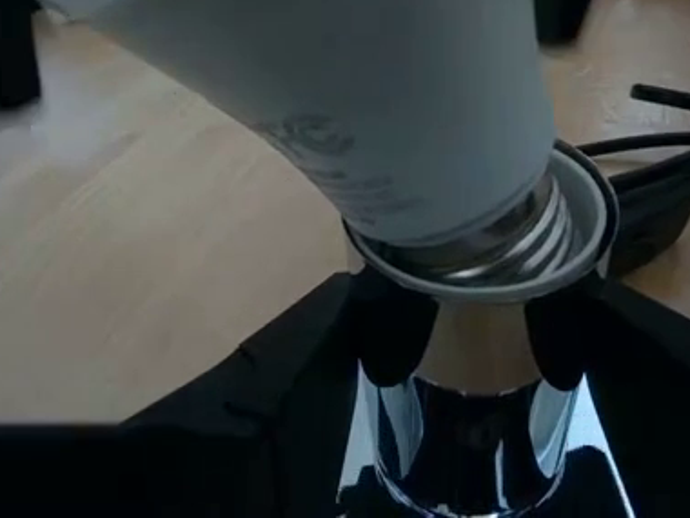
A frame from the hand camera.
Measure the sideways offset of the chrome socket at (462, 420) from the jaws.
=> 0.002 meters left
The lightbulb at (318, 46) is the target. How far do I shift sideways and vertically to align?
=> 0.018 meters left; 0.050 meters up
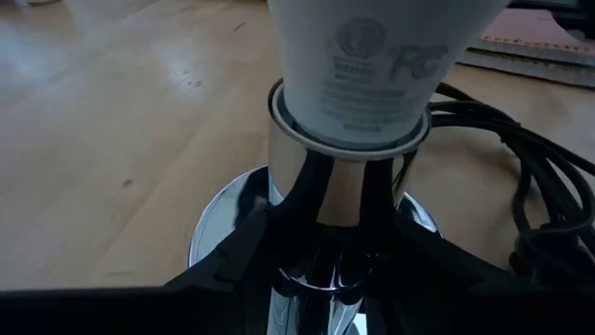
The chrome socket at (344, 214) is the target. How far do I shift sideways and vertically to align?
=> 0.002 meters right; 0.017 meters up
